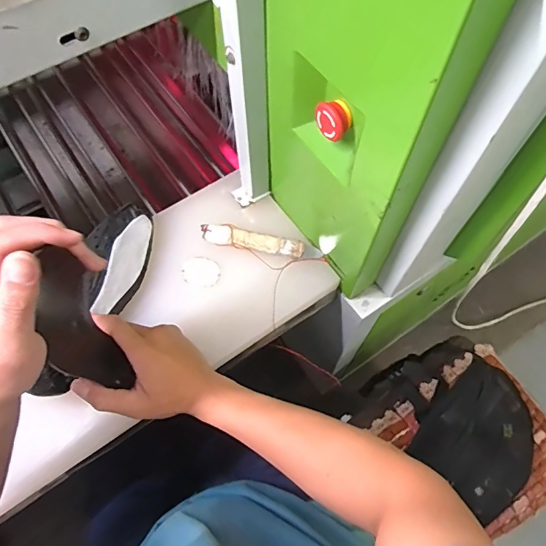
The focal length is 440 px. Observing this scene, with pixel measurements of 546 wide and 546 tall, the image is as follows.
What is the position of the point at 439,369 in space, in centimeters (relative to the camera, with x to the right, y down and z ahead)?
(29.8, 17.4, 78.1)

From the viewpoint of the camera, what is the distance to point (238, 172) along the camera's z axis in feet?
2.137

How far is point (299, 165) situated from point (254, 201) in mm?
84

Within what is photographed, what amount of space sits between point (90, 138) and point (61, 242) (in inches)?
33.78

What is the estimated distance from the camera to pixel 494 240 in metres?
0.527

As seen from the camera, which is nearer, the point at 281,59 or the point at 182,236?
the point at 281,59

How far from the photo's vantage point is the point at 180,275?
23.19 inches

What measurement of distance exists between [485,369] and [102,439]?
58.4 centimetres

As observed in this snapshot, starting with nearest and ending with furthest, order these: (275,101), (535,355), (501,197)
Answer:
(501,197)
(275,101)
(535,355)

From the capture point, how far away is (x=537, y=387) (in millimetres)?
1292

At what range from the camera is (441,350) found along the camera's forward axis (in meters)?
0.816

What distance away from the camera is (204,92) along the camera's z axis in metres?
0.689

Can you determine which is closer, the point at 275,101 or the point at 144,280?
the point at 275,101

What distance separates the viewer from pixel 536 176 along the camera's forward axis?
406 millimetres

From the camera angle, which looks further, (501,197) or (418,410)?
(418,410)

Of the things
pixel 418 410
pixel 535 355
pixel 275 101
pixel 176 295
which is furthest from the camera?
pixel 535 355

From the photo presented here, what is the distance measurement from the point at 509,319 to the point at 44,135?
4.486 feet

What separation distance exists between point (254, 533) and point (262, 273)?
0.299 m

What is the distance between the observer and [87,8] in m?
0.400

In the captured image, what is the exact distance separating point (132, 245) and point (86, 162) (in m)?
0.567

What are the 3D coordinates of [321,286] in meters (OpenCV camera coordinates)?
(0.064, 0.018, 0.579)

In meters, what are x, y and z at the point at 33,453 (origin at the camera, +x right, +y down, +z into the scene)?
(-0.266, 0.200, 0.483)

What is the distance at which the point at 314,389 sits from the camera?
3.722 ft
